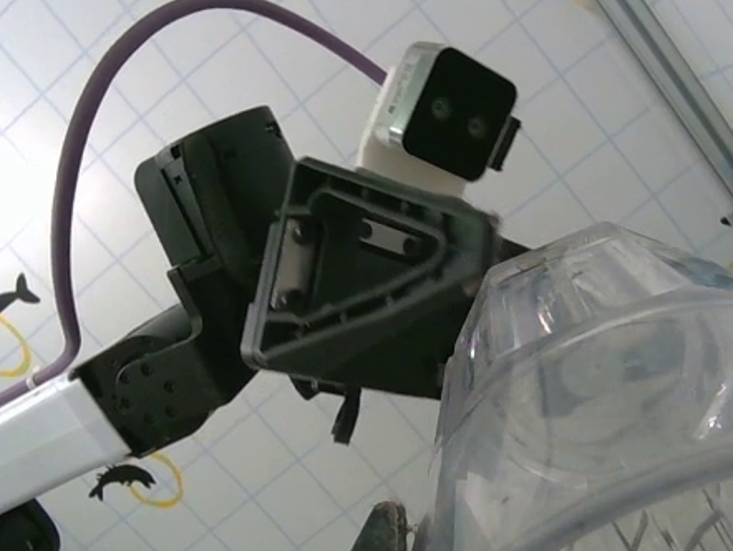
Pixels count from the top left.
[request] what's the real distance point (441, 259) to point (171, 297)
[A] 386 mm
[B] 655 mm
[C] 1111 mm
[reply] B
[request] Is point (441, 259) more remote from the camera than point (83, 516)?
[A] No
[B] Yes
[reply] A
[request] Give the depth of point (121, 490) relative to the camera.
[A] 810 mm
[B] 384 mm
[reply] A
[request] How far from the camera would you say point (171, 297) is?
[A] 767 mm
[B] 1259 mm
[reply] A
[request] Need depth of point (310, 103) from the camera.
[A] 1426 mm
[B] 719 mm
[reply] B
